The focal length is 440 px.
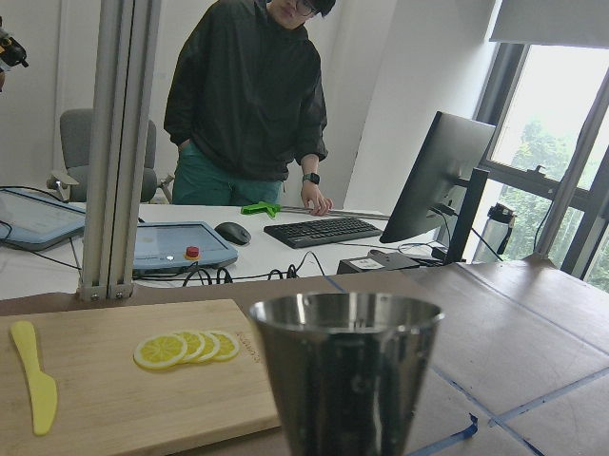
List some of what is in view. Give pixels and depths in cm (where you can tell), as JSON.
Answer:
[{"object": "jigger", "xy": [343, 381]}, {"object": "keyboard", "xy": [319, 231], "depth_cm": 139.0}]

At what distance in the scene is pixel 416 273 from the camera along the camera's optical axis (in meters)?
0.99

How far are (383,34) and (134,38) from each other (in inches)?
79.84

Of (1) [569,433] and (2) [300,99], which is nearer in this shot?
(1) [569,433]

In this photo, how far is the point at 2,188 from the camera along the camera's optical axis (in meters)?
1.11

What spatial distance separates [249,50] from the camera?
141.7cm

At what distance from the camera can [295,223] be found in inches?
55.61

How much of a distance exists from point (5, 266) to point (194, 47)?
35.34 inches

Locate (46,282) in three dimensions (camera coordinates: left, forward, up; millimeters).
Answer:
(479, 818, -97)

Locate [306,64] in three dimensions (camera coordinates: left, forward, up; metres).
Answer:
(-0.006, 1.526, 0.575)

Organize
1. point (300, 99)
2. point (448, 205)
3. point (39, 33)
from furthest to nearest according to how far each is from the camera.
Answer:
1. point (39, 33)
2. point (300, 99)
3. point (448, 205)

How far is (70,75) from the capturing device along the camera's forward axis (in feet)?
7.05

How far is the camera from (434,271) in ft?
3.38

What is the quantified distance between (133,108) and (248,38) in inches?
38.58

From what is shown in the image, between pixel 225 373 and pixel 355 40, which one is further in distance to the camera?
pixel 355 40

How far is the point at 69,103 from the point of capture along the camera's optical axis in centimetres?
219.4

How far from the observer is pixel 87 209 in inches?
22.12

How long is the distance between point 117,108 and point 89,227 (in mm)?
156
